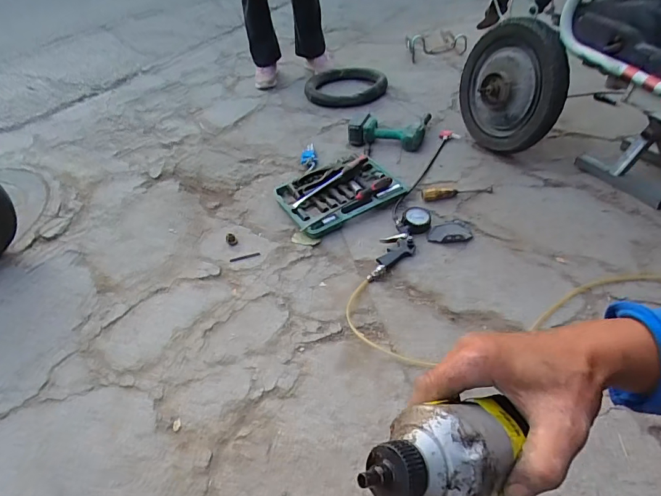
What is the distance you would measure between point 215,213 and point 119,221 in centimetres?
27.8

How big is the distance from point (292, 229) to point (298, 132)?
52.6 centimetres

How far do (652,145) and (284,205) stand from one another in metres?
0.98

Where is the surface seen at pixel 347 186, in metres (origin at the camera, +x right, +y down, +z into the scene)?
(0.048, -0.176, 1.201)

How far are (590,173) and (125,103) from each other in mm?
1788

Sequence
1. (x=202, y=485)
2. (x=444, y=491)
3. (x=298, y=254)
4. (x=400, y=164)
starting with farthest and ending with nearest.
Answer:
1. (x=400, y=164)
2. (x=298, y=254)
3. (x=202, y=485)
4. (x=444, y=491)

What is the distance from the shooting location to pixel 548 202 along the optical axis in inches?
43.36

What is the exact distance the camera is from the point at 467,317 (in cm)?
86.8

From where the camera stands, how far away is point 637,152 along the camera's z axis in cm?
109.9

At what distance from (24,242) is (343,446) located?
1064 millimetres

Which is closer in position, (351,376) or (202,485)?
(202,485)

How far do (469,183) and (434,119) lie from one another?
40.7 centimetres

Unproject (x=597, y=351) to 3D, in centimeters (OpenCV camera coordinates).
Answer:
(17.8, 6.9, 28.0)

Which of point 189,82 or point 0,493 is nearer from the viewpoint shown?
point 0,493

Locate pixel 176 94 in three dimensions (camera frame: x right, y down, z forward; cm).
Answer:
(-68.8, -68.3, 188.0)

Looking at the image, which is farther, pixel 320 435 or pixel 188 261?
pixel 188 261

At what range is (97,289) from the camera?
1045 mm

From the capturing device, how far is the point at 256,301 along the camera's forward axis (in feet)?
3.18

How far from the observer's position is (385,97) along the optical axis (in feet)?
5.41

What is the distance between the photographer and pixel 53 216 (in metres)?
1.27

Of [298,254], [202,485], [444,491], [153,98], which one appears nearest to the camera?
[444,491]

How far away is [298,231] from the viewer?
1116 millimetres

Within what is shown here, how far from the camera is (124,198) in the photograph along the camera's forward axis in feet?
4.39
